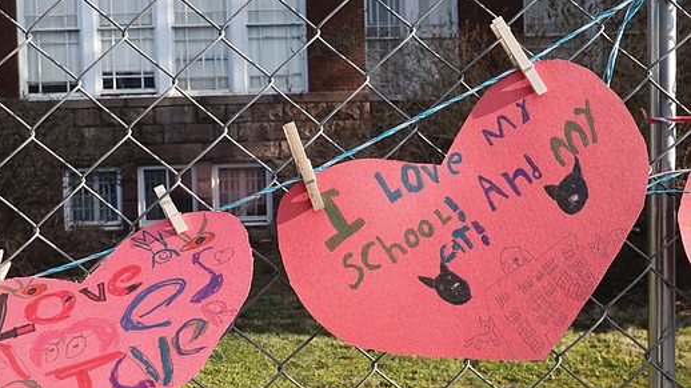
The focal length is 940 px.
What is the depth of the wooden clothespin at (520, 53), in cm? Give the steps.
Opposite edges: (493, 18), (542, 94)
Actual size ≈ 13.1 cm
Size in the image = √((542 − 493)² + (94 − 18)²) = 90 px
Depth = focal length × actual size ÷ size in the image = 940 × 13.1 ÷ 90 = 136.8 cm
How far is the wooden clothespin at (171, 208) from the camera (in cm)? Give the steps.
Opposite edges: (155, 186), (184, 232)
Actual size ≈ 7.6 cm
Size in the image = √((184 − 155)² + (232 − 186)²) = 54 px
Depth = focal length × actual size ÷ size in the image = 940 × 7.6 ÷ 54 = 132.3 cm
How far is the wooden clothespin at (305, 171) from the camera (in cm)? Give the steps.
Opposite edges: (287, 122), (321, 210)
Actual size ≈ 12.9 cm
Size in the image = √((321 − 287)² + (210 − 122)²) = 94 px
Depth = focal length × actual size ÷ size in the image = 940 × 12.9 ÷ 94 = 129.0 cm
